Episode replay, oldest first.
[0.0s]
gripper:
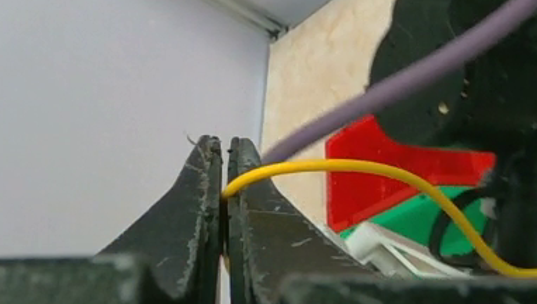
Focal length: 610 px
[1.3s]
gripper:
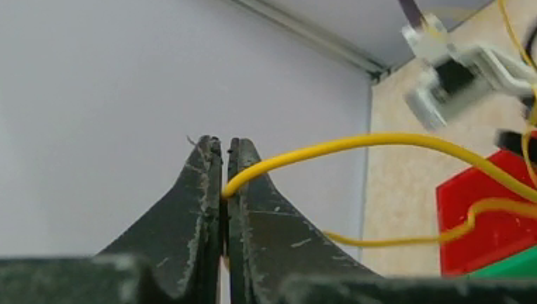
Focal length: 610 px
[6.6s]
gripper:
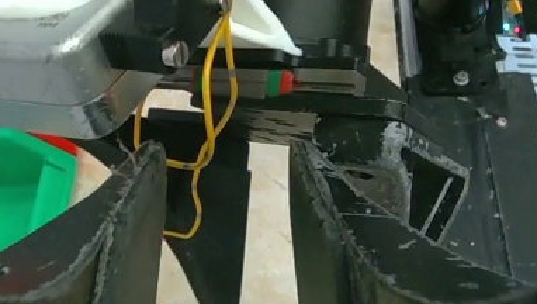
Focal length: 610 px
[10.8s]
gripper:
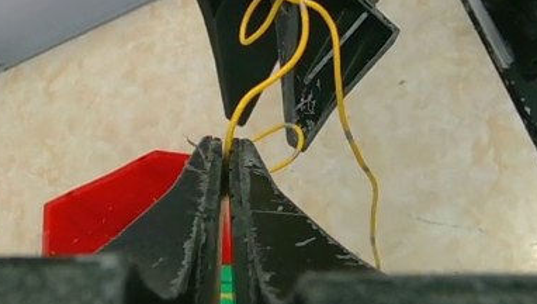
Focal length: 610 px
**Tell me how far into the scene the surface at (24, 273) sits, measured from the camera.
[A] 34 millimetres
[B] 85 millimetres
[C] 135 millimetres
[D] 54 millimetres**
A

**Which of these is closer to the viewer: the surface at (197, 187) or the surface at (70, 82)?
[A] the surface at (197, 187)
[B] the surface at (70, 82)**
A

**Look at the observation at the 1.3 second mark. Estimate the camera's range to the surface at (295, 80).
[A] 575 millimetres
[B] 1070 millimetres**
B

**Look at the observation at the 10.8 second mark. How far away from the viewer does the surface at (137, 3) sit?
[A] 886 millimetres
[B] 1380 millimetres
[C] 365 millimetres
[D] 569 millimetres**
A

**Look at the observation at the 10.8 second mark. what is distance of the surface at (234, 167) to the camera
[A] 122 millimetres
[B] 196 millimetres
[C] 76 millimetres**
A

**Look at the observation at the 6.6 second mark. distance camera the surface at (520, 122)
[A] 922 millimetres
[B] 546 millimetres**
B

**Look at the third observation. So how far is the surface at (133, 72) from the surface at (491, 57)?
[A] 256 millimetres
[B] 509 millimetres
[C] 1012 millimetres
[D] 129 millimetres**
B

